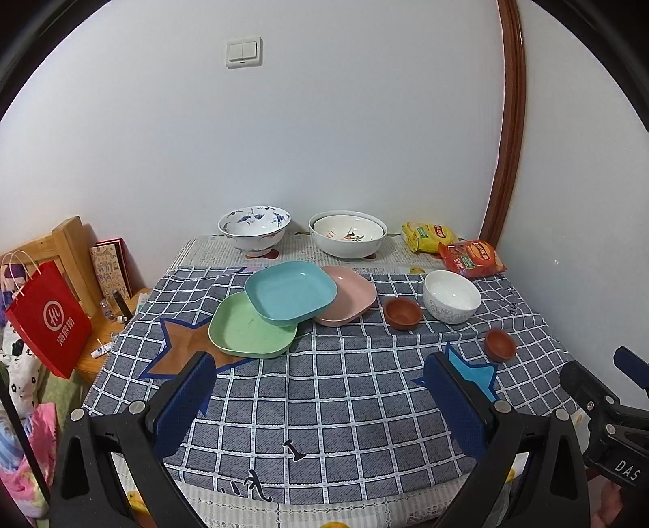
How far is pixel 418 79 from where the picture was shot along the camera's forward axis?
1.551 ft

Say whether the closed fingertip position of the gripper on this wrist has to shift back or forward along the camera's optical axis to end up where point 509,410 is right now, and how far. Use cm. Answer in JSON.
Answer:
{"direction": "back", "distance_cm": 7.3}

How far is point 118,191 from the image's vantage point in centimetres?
55.6

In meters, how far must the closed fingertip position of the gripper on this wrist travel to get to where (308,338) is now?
0.252

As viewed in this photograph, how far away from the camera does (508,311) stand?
1.425 feet

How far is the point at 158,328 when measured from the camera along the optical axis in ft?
1.184

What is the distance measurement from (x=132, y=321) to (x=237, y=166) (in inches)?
18.20

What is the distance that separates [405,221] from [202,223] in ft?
2.008

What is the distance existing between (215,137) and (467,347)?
0.749 metres

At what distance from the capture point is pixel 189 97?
1.488 feet

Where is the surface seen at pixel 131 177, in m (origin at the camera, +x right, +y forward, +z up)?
(-0.572, 0.545, 0.318)

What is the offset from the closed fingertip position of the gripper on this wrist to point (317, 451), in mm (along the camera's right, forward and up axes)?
(-4, 120, -167)

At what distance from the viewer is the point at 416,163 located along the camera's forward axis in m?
0.624

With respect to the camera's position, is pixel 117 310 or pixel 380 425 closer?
pixel 380 425

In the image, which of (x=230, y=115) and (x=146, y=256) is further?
(x=146, y=256)

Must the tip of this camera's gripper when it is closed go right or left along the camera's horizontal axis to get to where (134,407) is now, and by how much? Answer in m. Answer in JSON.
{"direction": "left", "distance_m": 0.061}

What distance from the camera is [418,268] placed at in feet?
1.867

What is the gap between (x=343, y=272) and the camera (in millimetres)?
510

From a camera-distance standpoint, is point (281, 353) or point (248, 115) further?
point (248, 115)

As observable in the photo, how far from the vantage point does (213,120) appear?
508mm

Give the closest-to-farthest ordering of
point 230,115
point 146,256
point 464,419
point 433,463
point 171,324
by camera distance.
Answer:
1. point 464,419
2. point 433,463
3. point 171,324
4. point 230,115
5. point 146,256

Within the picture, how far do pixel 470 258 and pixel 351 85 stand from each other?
53.3cm

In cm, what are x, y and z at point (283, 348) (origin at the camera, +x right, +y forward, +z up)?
(-5.3, 34.9, -9.4)

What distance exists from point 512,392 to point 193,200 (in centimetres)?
86.7

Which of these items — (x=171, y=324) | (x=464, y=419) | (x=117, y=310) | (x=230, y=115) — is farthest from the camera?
(x=117, y=310)

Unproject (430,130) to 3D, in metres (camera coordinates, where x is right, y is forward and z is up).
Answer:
(0.311, 0.566, 0.431)

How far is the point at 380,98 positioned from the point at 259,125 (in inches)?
12.78
